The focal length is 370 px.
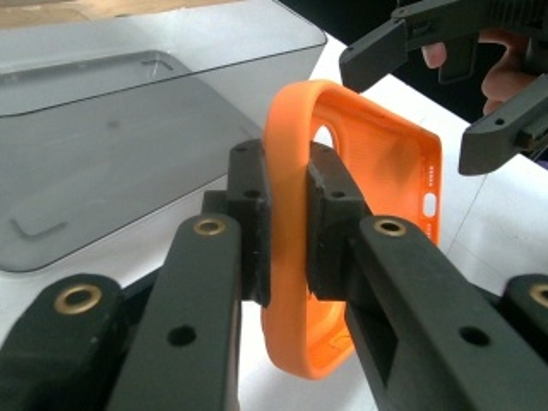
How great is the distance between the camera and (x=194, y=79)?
6.67 inches

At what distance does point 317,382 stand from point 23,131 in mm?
178

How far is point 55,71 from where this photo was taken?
0.283m

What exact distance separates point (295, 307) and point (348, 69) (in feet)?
0.440

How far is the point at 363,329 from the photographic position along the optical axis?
7.4 cm

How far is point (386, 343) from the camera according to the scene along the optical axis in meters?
0.069

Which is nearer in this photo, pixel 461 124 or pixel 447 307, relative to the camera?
pixel 447 307

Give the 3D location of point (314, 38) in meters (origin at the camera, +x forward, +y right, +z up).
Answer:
(0.266, 0.028, 0.119)

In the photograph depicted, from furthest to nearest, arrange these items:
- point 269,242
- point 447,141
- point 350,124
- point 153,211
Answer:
point 447,141, point 153,211, point 350,124, point 269,242

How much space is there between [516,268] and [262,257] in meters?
0.323

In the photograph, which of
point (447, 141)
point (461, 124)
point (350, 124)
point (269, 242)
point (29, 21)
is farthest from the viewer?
point (461, 124)

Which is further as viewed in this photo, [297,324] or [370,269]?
[297,324]

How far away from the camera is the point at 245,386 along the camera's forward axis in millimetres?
182

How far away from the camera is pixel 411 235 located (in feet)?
0.240

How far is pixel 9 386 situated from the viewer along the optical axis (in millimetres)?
40

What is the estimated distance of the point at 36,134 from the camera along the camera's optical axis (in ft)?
0.404

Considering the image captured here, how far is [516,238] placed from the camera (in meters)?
0.356

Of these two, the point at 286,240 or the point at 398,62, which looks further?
the point at 398,62

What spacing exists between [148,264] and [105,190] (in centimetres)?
5.1

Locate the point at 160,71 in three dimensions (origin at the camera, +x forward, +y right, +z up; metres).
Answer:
(0.333, -0.105, 0.123)

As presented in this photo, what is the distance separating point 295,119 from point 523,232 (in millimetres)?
358

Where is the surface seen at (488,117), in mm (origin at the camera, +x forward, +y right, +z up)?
(139, 78, 32)

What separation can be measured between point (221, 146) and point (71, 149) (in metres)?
0.111
